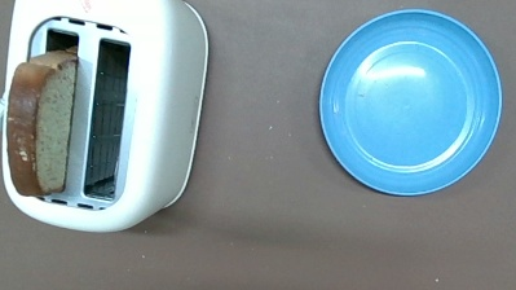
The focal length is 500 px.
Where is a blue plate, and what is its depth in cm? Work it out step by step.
Location: (410, 93)
Opposite edges: (345, 168), (476, 36)
Span in the image = sqrt((476 - 345)**2 + (168 - 36)**2) = 186 px
Real span ~ 19.7 cm
Depth = focal length * real span / span in the image = 500 * 19.7 / 186 = 53.0 cm
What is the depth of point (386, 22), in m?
0.53
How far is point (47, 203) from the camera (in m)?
0.41
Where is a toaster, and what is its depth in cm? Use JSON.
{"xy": [137, 39], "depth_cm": 39.4}
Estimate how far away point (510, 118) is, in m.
0.57
